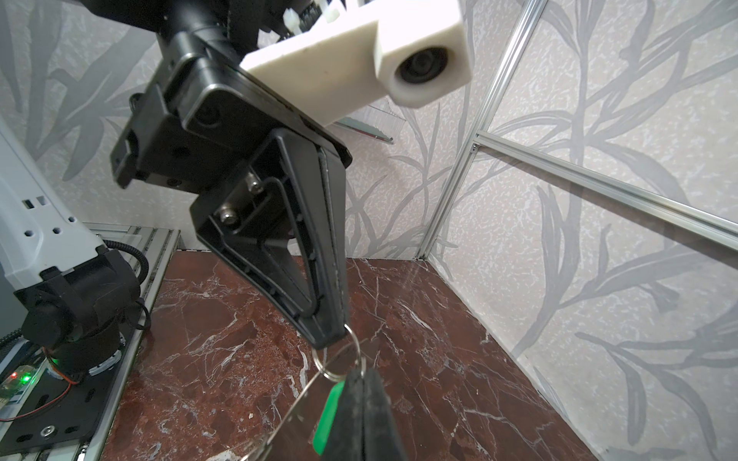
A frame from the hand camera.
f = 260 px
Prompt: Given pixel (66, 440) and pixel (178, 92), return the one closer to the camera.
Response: pixel (178, 92)

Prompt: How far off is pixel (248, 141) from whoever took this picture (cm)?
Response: 10.0

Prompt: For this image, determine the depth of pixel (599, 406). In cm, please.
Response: 48.6

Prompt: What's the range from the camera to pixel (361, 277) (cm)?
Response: 68.4

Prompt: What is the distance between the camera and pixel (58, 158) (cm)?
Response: 48.5

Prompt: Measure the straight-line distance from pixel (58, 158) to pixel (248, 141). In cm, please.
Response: 65.3

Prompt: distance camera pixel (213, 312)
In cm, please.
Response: 46.3

